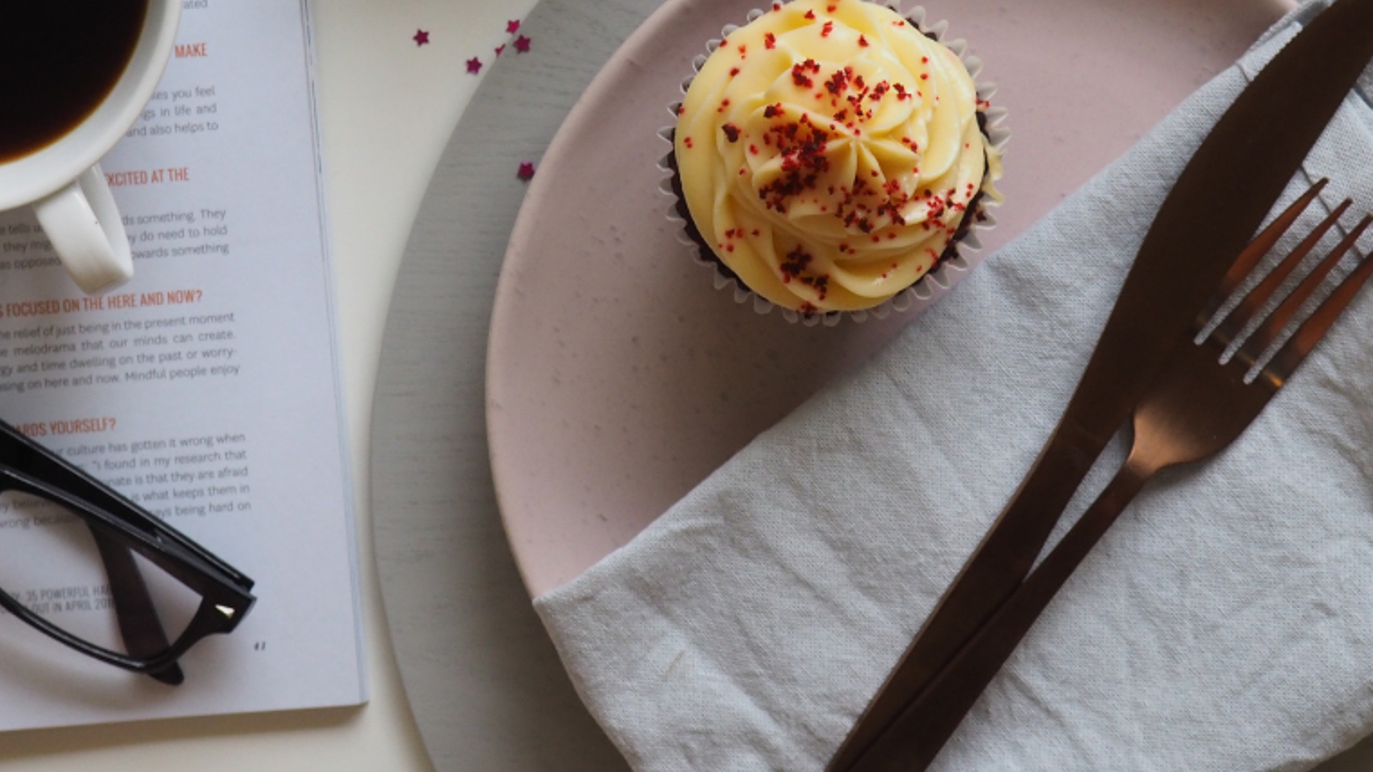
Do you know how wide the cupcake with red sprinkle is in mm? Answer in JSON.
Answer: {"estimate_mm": 64}
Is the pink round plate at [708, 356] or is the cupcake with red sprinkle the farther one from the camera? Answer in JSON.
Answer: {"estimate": "pink round plate"}
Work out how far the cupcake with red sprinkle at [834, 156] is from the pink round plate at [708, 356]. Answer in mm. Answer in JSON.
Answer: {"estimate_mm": 72}
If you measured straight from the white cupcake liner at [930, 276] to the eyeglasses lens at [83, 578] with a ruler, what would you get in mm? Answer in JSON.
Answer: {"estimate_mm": 198}
